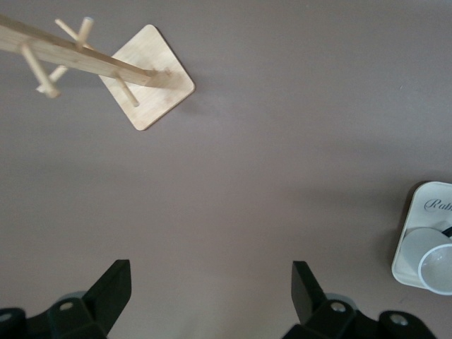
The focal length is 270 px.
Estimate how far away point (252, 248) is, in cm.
61.7
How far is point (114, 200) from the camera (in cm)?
65.2
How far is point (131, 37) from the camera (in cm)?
57.8
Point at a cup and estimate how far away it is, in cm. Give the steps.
Position in the image: (426, 250)
Opposite edges: (426, 227), (426, 287)
Apparent size = 287 - 227 = 60 px
True size ≈ 11.4 cm
Distance from the camera = focal length × true size / apparent size = 270 × 11.4 / 60 = 51.3 cm
